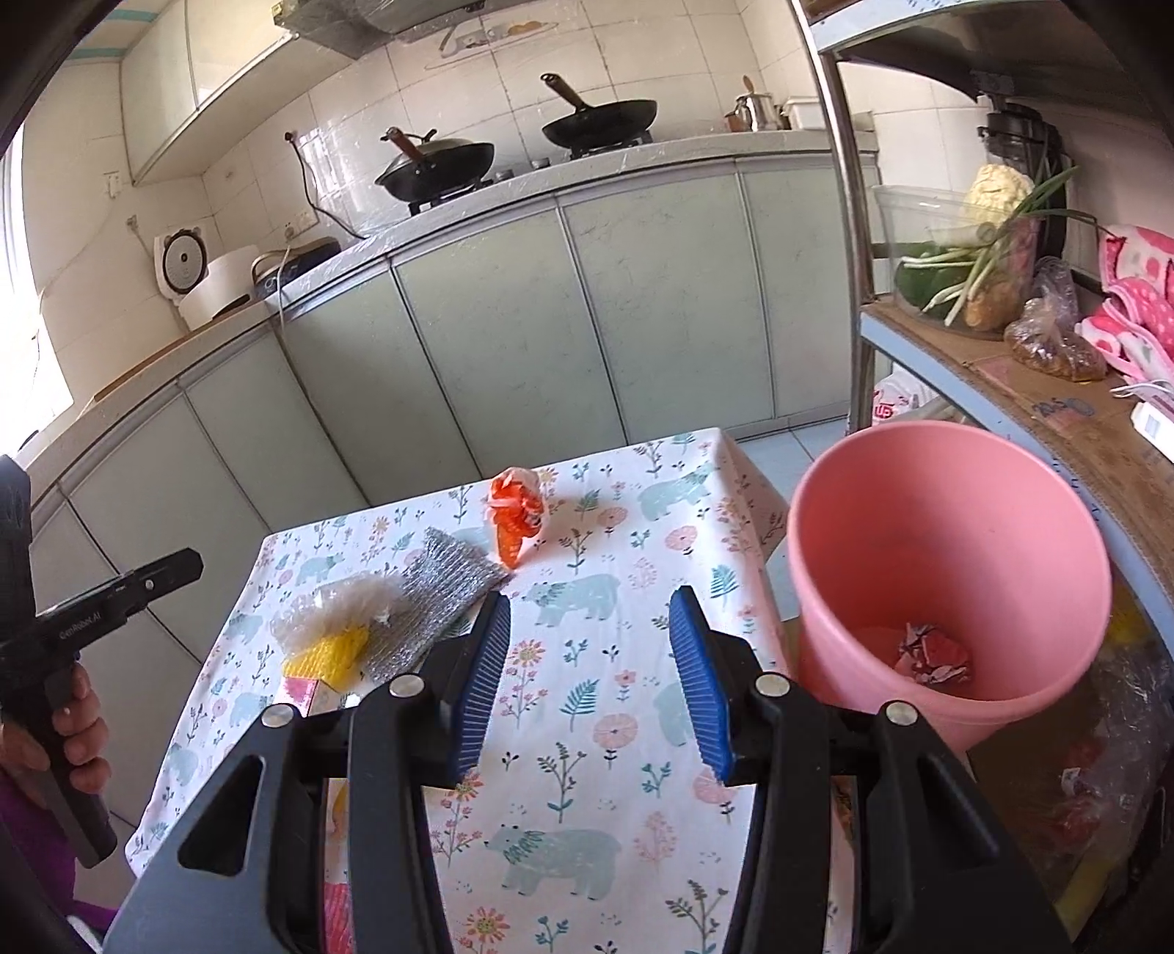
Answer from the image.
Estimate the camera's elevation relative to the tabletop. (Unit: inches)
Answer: It's 8.6 in up.
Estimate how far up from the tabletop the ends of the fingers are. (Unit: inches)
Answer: I'd estimate 4.6 in.
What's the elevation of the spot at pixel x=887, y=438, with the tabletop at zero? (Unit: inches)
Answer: Its height is 1.4 in.
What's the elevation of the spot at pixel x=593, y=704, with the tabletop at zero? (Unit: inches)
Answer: Its height is 0.0 in.
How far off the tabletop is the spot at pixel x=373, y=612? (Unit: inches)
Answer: It's 1.1 in up.
